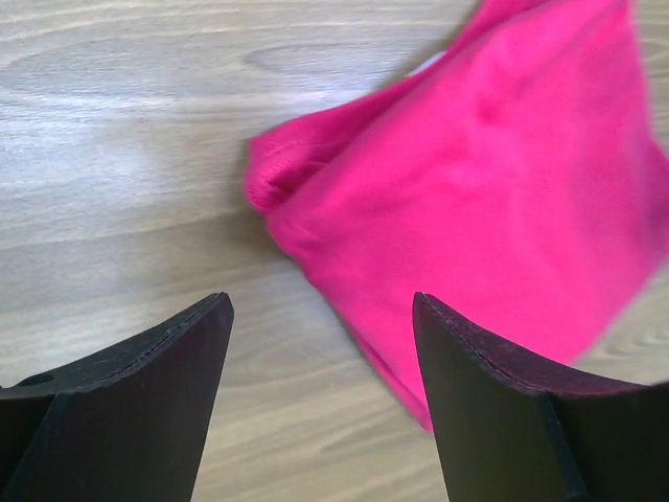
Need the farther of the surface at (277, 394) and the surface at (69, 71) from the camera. surface at (277, 394)
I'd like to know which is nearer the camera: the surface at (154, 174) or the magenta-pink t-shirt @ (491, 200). surface at (154, 174)
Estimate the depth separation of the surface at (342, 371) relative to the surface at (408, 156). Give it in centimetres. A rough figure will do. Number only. 6
